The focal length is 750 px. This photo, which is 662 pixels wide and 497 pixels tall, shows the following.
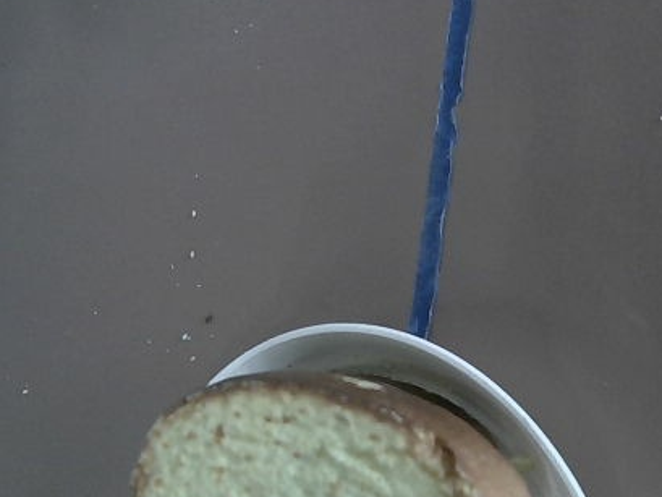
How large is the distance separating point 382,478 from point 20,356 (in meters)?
0.322

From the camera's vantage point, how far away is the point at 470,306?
267mm

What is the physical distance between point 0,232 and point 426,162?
288mm

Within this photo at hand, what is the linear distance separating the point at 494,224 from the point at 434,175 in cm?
3.2

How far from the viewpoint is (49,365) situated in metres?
0.413

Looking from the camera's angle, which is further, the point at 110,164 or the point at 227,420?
the point at 110,164

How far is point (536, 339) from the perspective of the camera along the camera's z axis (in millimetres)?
250

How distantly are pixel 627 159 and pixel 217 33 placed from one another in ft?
0.693

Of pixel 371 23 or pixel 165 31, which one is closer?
pixel 371 23

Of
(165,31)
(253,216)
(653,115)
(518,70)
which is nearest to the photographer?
(653,115)

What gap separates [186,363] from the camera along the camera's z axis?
34.9cm

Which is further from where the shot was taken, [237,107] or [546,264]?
[237,107]

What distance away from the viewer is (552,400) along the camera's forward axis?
24.3 cm

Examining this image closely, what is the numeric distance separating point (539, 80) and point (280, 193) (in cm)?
12.2

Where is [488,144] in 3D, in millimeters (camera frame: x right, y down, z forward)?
(57, -38, 272)

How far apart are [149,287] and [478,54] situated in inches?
7.61

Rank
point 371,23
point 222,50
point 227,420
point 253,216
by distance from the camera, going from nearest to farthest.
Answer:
1. point 227,420
2. point 371,23
3. point 253,216
4. point 222,50

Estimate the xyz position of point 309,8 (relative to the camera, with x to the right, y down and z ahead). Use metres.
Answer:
(-0.009, -0.105, 0.335)

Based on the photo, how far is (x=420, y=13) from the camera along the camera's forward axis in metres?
0.299

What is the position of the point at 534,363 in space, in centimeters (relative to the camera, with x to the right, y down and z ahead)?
(6.9, 3.9, 24.9)

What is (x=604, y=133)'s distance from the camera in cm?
24.7

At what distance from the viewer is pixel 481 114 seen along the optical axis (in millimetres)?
276

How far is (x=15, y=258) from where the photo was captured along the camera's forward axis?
44.5 centimetres
